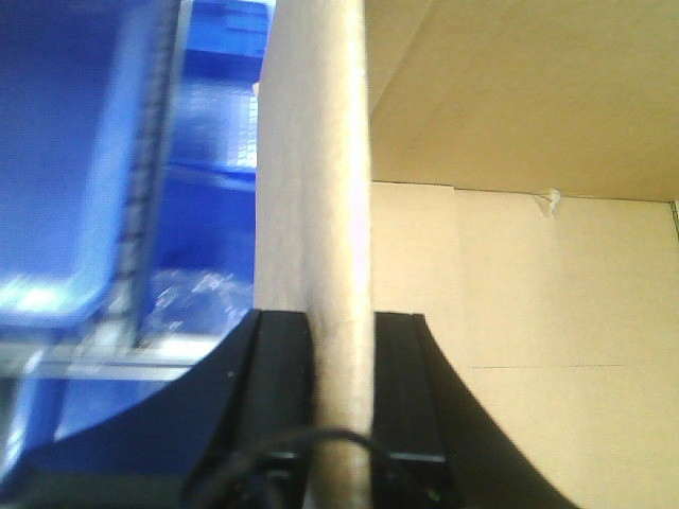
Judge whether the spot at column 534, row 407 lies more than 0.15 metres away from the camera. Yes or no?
yes
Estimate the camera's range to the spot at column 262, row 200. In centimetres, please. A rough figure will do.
20 centimetres, roughly.
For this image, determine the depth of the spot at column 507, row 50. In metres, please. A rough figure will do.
That's 0.22 metres.
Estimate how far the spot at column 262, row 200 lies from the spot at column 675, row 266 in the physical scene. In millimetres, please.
approx 335 millimetres
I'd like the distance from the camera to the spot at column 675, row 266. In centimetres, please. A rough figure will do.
That's 38 centimetres.
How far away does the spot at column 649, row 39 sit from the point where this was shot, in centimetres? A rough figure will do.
23 centimetres or so.
